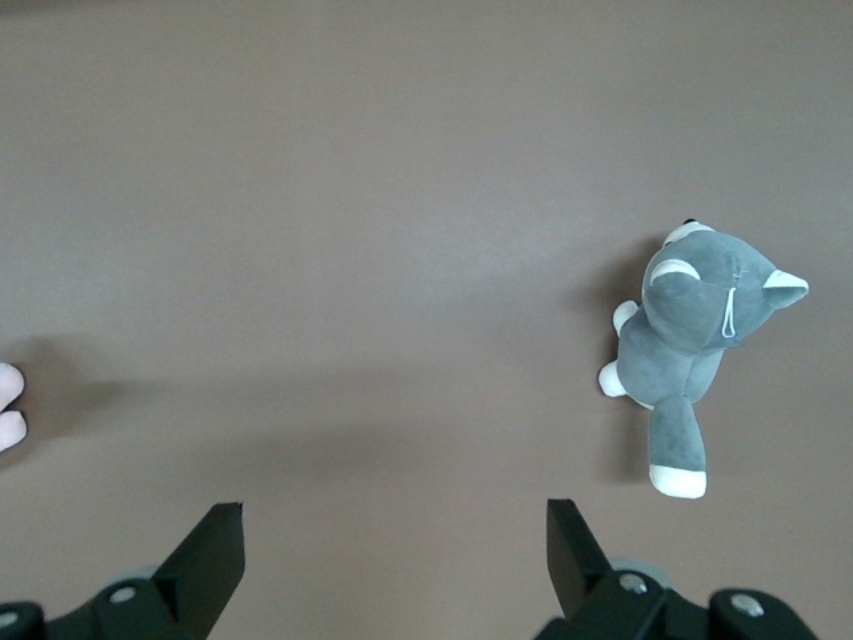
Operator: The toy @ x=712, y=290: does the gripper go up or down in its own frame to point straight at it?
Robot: Up.
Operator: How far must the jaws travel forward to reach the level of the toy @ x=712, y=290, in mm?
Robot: 293 mm.
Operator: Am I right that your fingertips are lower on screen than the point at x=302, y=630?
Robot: No.
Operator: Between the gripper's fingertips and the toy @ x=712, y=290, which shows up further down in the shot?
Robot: The gripper's fingertips.
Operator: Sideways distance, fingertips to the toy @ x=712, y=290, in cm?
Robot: Right: 26.2 cm.
